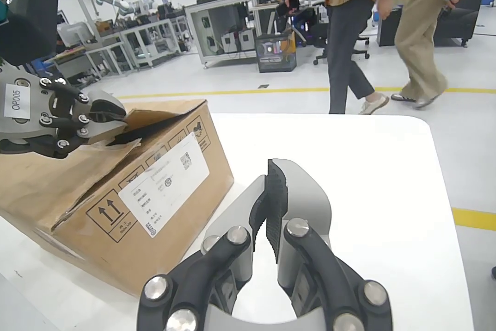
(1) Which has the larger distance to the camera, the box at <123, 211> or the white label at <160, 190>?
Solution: white label
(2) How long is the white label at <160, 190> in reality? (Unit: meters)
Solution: 0.124
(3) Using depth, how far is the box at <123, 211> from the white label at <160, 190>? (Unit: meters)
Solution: 0.049
